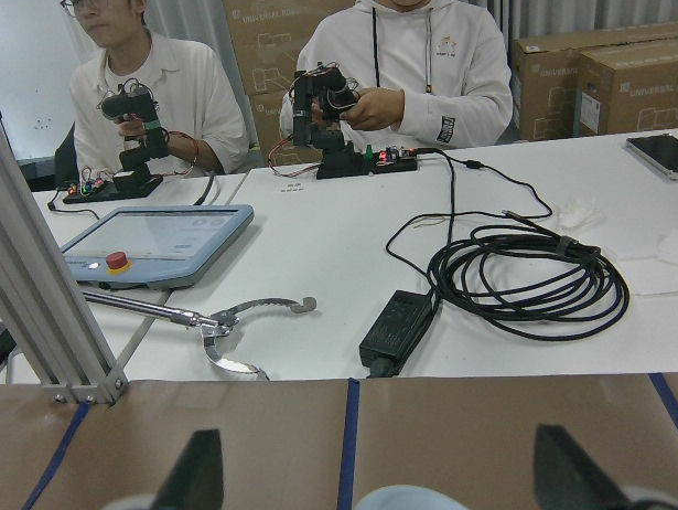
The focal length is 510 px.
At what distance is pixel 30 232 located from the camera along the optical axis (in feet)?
1.22

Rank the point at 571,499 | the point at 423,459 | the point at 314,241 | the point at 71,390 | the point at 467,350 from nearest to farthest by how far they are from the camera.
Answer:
the point at 571,499 < the point at 423,459 < the point at 71,390 < the point at 467,350 < the point at 314,241

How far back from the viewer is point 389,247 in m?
0.76

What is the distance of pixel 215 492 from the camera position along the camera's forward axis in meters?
0.14

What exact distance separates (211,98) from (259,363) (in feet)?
2.99

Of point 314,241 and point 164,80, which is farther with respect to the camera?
point 164,80

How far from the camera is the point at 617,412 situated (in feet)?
1.24

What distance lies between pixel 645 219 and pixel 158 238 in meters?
0.73

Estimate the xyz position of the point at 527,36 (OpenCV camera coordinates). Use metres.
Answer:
(1.063, -1.229, 2.890)

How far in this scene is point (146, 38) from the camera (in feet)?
4.05

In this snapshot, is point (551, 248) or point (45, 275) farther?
point (551, 248)

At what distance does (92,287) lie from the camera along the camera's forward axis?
760 millimetres

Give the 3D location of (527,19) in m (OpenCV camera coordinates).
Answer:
(1.048, -1.310, 2.847)

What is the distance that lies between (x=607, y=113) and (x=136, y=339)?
228.2cm

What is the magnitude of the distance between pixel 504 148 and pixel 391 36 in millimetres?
453

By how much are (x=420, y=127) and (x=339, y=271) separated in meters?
0.57

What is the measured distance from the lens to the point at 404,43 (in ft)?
4.08

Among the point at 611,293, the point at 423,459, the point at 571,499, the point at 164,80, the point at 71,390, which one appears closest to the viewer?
the point at 571,499

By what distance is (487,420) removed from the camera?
38.9 cm

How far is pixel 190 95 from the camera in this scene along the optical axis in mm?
1274

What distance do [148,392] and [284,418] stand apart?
13.6cm

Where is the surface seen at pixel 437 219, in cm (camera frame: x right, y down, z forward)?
(15.5, -5.7, 80.9)

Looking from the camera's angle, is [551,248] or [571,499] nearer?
[571,499]
